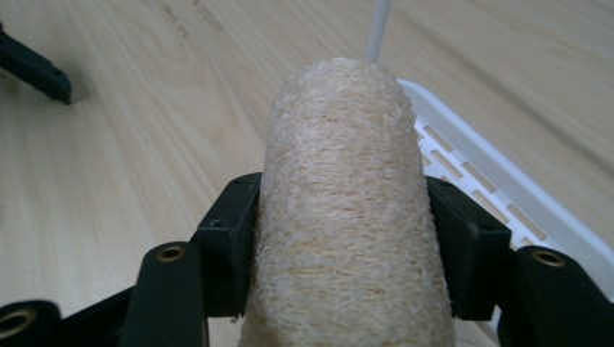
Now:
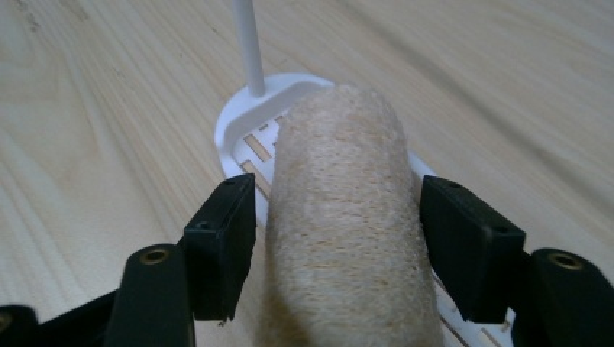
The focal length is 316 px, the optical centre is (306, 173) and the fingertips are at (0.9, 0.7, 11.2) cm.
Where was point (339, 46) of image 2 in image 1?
[419, 62]
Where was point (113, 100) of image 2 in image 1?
[247, 89]
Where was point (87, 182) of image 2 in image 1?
[232, 145]
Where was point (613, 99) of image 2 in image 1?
out of view
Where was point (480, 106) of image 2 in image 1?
[537, 115]
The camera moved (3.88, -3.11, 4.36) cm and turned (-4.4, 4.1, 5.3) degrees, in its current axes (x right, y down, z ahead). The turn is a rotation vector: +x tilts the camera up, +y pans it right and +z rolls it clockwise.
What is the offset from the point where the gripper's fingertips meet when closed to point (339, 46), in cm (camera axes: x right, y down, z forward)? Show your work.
In image 1: (419, 62)
Lens distortion: small
Without the rotation = (419, 62) rotated by (4.4, -4.1, -5.3) degrees = (385, 28)
Disparity in x = 385 − 339 = 46 px
Pixels from centre = 385 − 306 = 79 px
Depth = (focal length × move right − pixels from centre × move ahead) ÷ disparity = (316 × 3.88 − 79 × 4.36) ÷ 46 = (1226.08 − 344.44) ÷ 46 = 881.64 ÷ 46 = 19.2 cm
Right of the camera = (x − centre x) × depth ÷ focal length = (339 − 306) × 19.2 ÷ 316 = 2.0 cm
Down from the camera = (y − centre y) × depth ÷ focal length = (46 − 173) × 19.2 ÷ 316 = -7.7 cm
Offset = (right, down, depth) − fingertips = (2.0, -7.7, 19.2) − (0.9, 0.7, 11.2) = (1.1, -8.4, 8.0) cm
Would closing now pinch that exact spot? no
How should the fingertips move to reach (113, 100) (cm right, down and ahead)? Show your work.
In image 1: (247, 89)
Lens distortion: small
Without the rotation = (247, 89) rotated by (4.4, -4.1, -5.3) degrees = (213, 68)
Disparity in x = 213 − 113 = 100 px
Pixels from centre = 213 − 306 = -93 px
Depth = (focal length × move right − pixels from centre × move ahead) ÷ disparity = (316 × 3.88 − (-93) × 4.36) ÷ 100 = (1226.08 − (-405.48)) ÷ 100 = 1631.56 ÷ 100 = 16.3 cm
Right of the camera = (x − centre x) × depth ÷ focal length = (113 − 306) × 16.3 ÷ 316 = -10.0 cm
Down from the camera = (y − centre y) × depth ÷ focal length = (100 − 173) × 16.3 ÷ 316 = -3.8 cm
Offset = (right, down, depth) − fingertips = (-10.0, -3.8, 16.3) − (0.9, 0.7, 11.2) = (-10.9, -4.5, 5.1) cm
Would closing now pinch that exact spot? no
